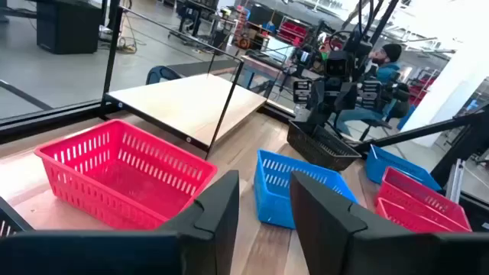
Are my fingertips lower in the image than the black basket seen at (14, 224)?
no
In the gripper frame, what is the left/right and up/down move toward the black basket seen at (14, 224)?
left: 179 mm, down: 64 mm
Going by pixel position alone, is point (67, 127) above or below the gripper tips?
above
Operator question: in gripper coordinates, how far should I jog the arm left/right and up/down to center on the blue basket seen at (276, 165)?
right: 39 mm, down: 125 mm
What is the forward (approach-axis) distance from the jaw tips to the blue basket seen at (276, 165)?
approximately 276 mm
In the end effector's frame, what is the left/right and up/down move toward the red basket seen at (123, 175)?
left: 170 mm, down: 97 mm
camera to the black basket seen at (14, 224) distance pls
approximately 178 mm
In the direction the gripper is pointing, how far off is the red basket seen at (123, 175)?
approximately 188 mm
